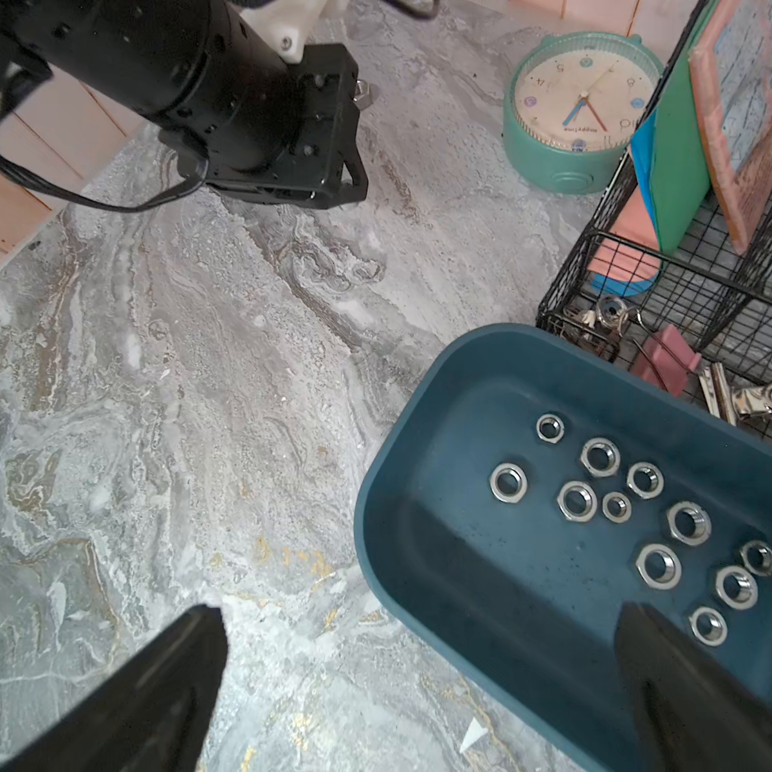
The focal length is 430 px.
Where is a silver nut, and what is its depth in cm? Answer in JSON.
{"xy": [600, 446], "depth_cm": 28.6}
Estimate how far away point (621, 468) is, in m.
0.282
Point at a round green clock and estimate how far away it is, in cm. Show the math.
Location: (579, 94)
Edge pixels: (533, 183), (609, 33)
Size in the image = √((609 - 533)² + (183 - 33)²) = 168 px
True size ≈ 13.0 cm
Depth = focal length × true size / size in the image = 430 × 13.0 / 168 = 33.3 cm
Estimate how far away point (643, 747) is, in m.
0.087
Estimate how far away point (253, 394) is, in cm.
33.9
